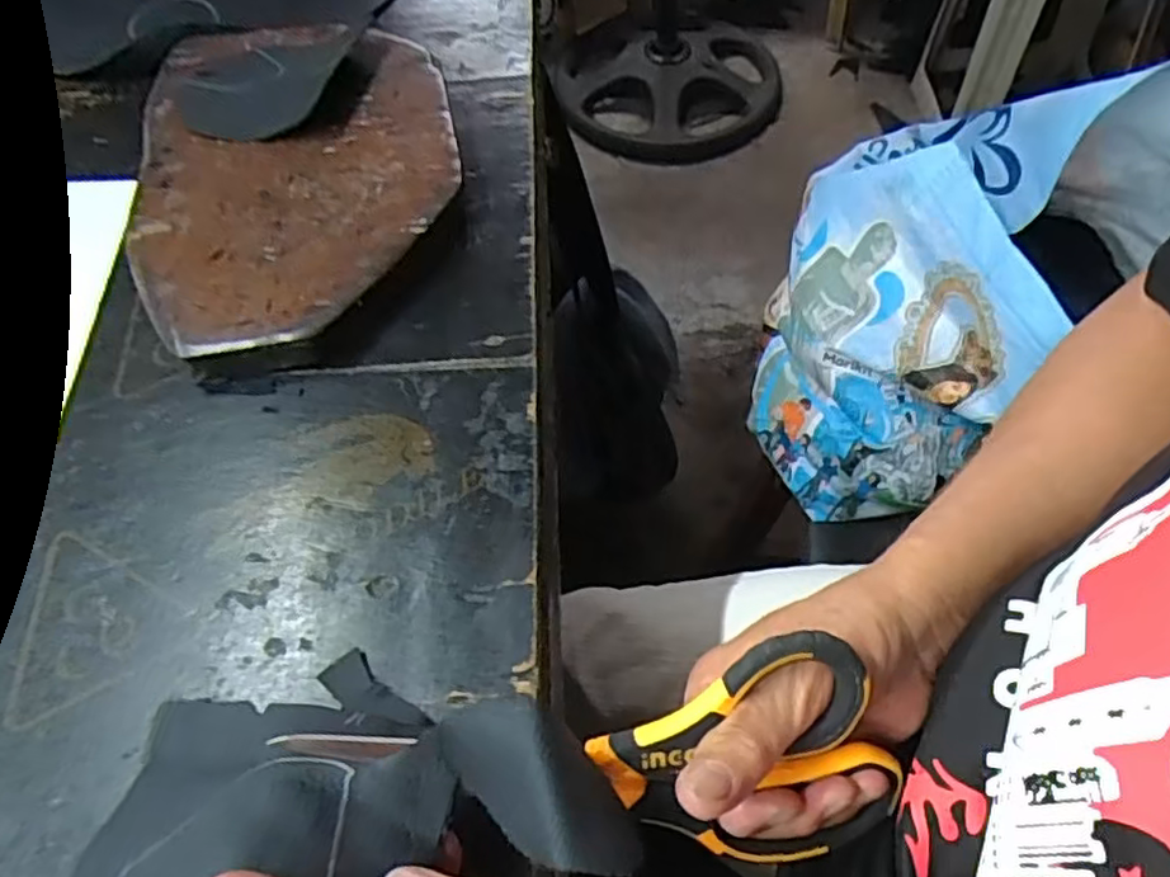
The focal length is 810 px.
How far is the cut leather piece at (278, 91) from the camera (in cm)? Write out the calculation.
Edge pixels: (171, 76), (352, 52)
Physical span ≈ 11.1 cm
Span in pixels = √((352 - 171)² + (76 - 52)²) = 183 px
Distance from the camera = focal length · physical span / span in pixels = 810 · 11.1 / 183 = 49.1 cm
